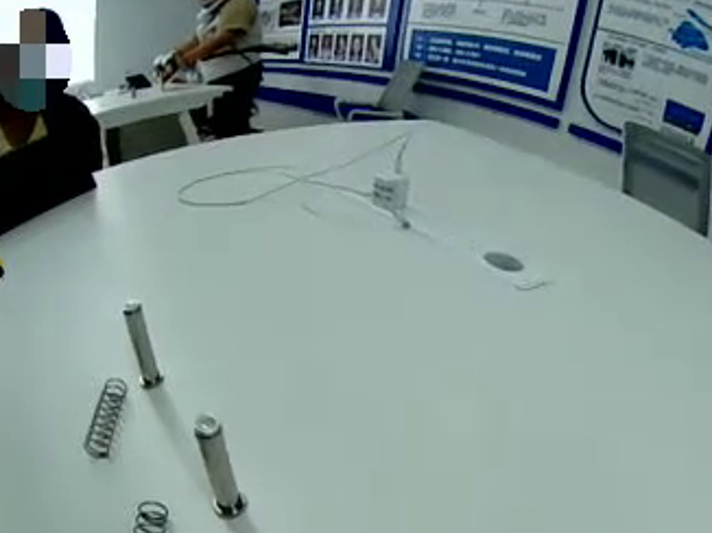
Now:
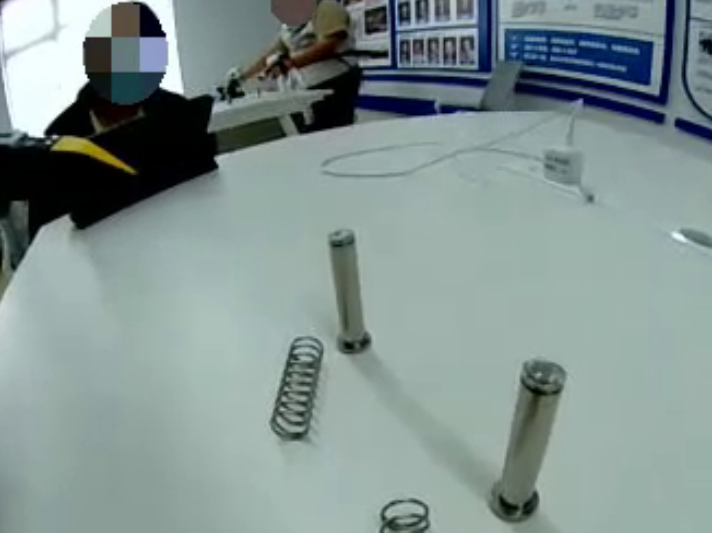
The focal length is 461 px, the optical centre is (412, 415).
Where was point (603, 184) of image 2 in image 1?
[426, 210]
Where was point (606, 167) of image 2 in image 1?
[442, 189]
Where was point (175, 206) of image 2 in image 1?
[52, 230]
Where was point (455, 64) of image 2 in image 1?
[360, 61]
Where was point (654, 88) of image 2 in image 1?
[551, 94]
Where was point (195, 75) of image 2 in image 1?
[110, 61]
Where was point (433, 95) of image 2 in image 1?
[336, 91]
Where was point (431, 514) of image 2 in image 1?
[170, 513]
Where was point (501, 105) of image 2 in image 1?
[396, 106]
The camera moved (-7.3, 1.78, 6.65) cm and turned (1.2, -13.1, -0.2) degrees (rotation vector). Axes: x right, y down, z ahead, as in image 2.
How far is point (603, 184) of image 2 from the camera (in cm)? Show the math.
In image 1: (426, 210)
Lens distortion: too large to triangulate
Depth by eye ≈ 44.9 cm
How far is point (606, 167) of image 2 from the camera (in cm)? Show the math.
In image 1: (442, 189)
Lens distortion: too large to triangulate
Depth by eye ≈ 51.6 cm
